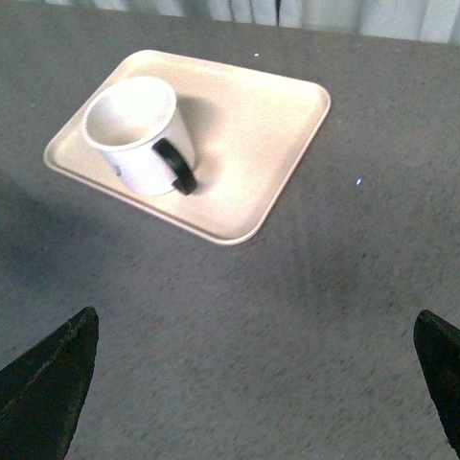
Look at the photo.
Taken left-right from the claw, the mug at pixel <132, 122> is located 0.107 m to the left.
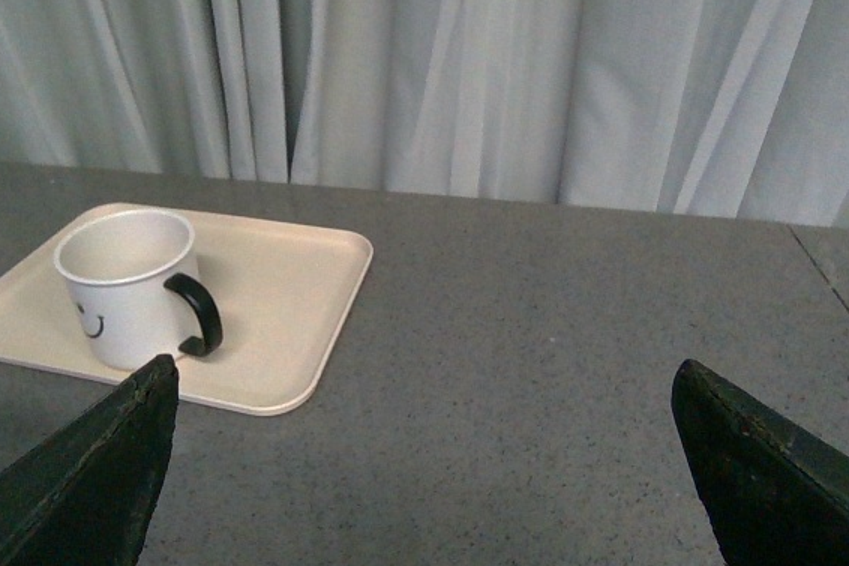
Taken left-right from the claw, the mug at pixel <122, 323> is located 0.182 m to the left.
